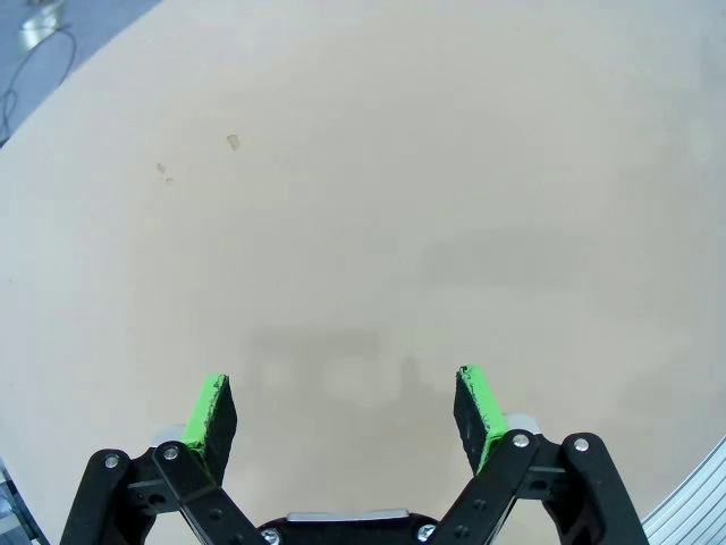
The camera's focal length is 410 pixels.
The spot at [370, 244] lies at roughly 25 cm from the camera.
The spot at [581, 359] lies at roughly 24 cm from the camera.
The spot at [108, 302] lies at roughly 26 cm from the camera.
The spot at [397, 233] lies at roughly 25 cm from the camera.
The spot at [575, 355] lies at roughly 24 cm from the camera.
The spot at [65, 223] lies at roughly 27 cm from the camera.
